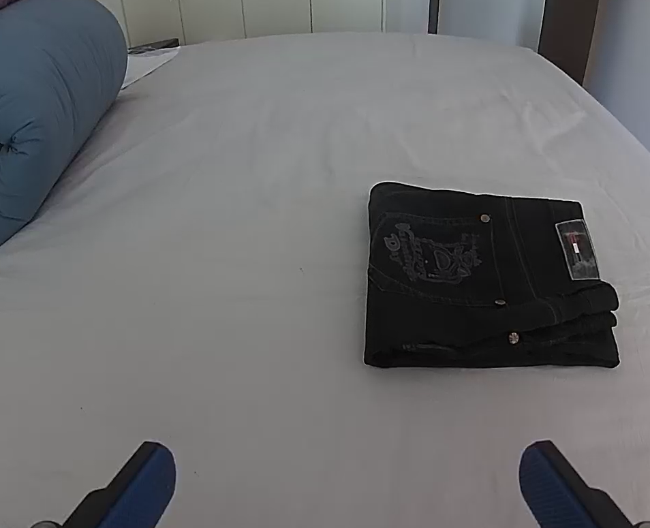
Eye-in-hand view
what depth is the bed at (276, 394) at
=> 0.36 m
Out of the spot at pixel (255, 509) and the spot at pixel (526, 137), which one is the farther away?
=> The spot at pixel (526, 137)
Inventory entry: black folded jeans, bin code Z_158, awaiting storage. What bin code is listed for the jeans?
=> Z_158
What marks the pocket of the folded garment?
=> The pocket has an ornate, greyish decorative design on it.
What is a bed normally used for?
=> It is normally used for sleeping or resting.
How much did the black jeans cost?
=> Can't tell from the photo.
